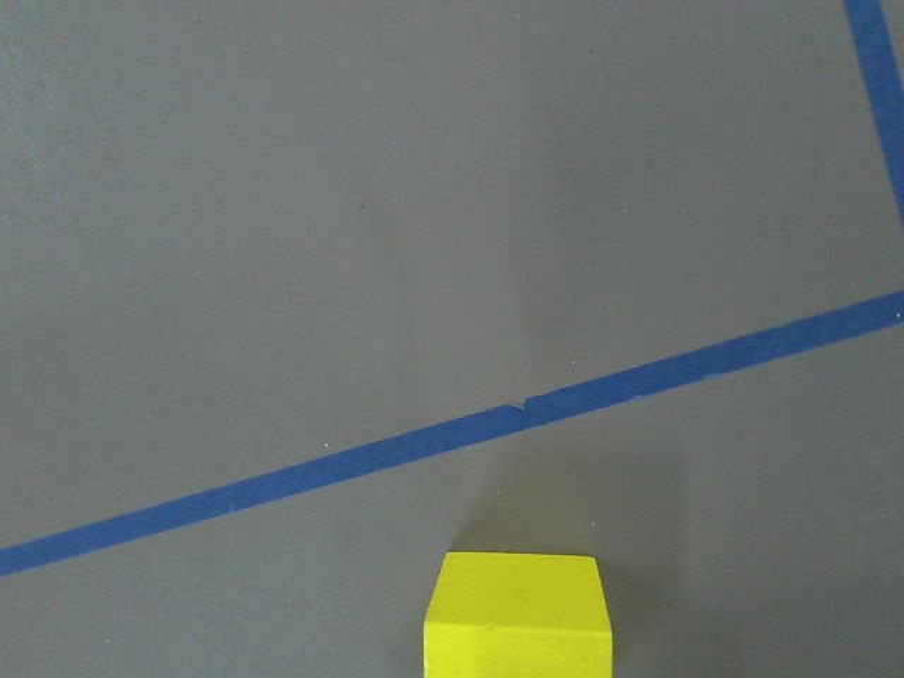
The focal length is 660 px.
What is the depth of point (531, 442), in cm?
21.8
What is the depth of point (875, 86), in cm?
19.7
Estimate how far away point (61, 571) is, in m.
0.242
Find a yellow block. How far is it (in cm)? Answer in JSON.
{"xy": [510, 615], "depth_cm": 18.1}
